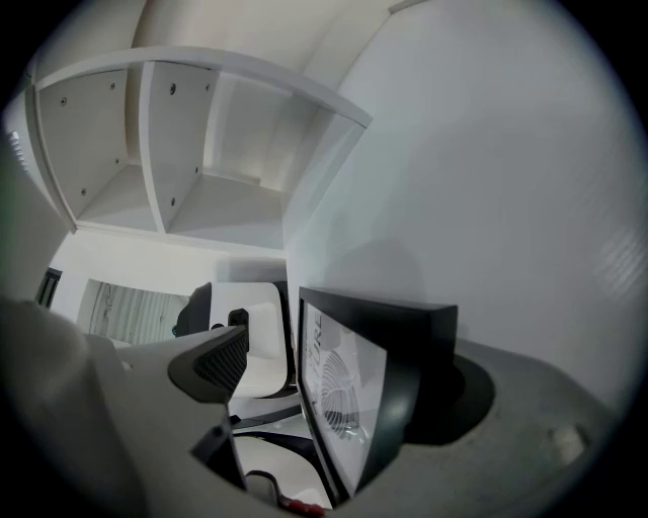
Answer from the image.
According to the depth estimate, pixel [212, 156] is 12.4 inches from the camera.
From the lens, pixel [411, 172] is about 4.0 inches away.
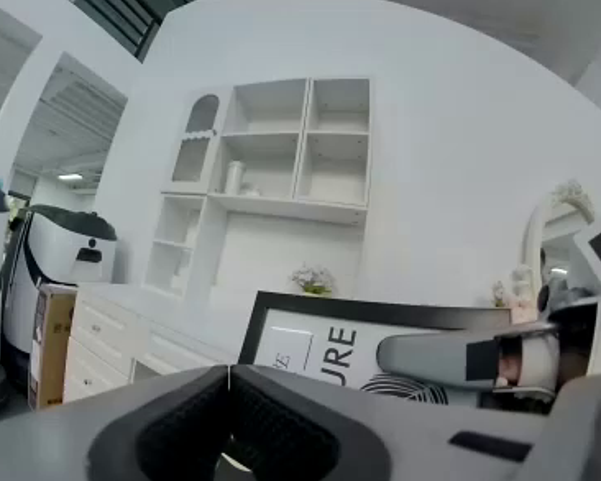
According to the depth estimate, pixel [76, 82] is 66.7 inches from the camera.
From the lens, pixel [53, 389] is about 25.1 inches away.
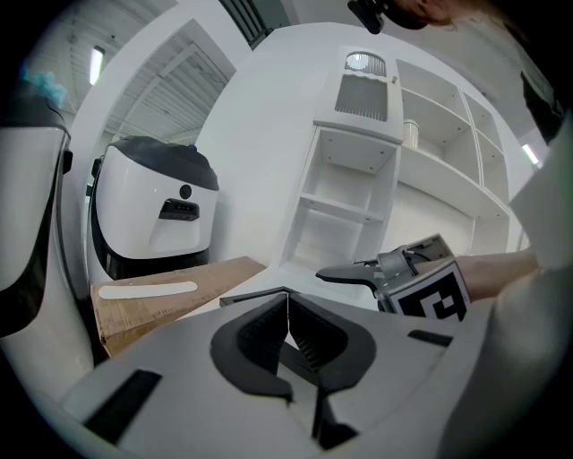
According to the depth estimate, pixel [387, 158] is 14.9 inches from the camera.
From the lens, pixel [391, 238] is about 20.8 inches away.
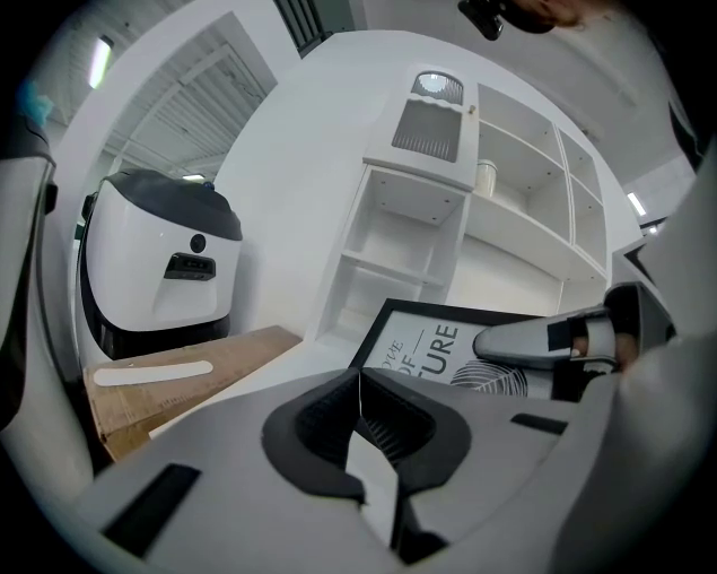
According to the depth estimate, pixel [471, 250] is 23.2 inches from the camera.
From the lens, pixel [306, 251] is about 28.1 inches away.
